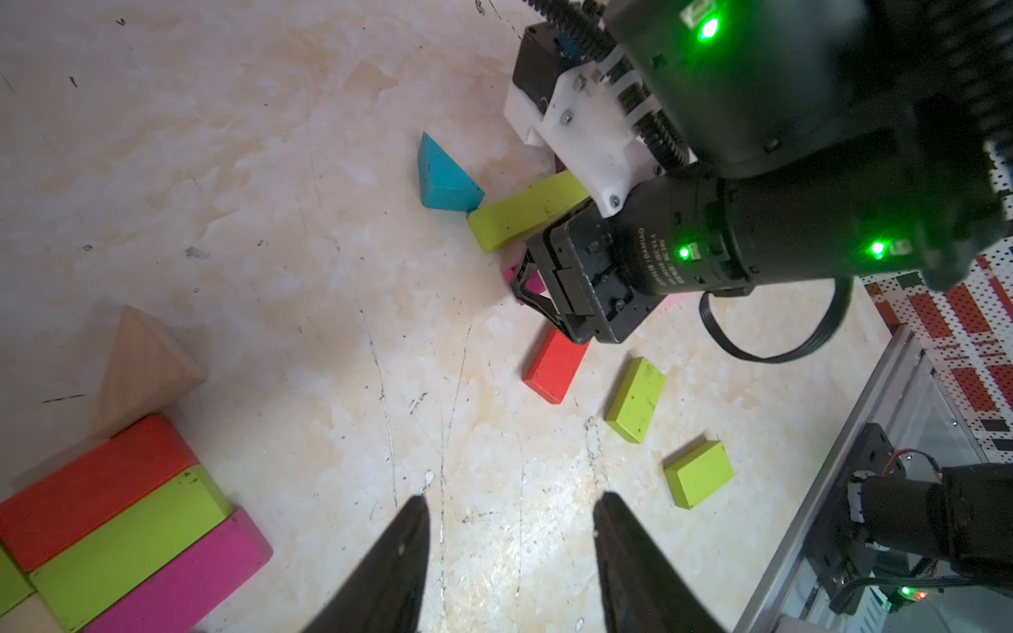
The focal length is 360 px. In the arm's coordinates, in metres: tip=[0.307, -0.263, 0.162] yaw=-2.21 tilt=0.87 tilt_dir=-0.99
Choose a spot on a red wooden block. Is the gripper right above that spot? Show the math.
Red wooden block: at (550, 374)
Going straight down, the gripper lands at: (425, 473)
Error right in the image ≈ 0.083 m
Error up in the image ≈ 0.061 m
Image right, in the arm's axes = (cos(yaw), sin(yaw)) = (cos(-2.21), sin(-2.21)) = (-0.597, -0.803)
Image up, in the arm's axes = (-sin(yaw), cos(yaw)) = (0.803, -0.597)
Move = error right · image right + error up · image up = 0.083 · (-0.597, -0.803) + 0.061 · (0.803, -0.597) = (-0.001, -0.103) m
Target = tip + move = (0.307, -0.263) + (-0.001, -0.103) = (0.306, -0.366) m
Length of the move = √((-0.001)² + (-0.103)²) = 0.103 m
Lined up (within 0.02 m)? 0.103 ≥ 0.02, so no
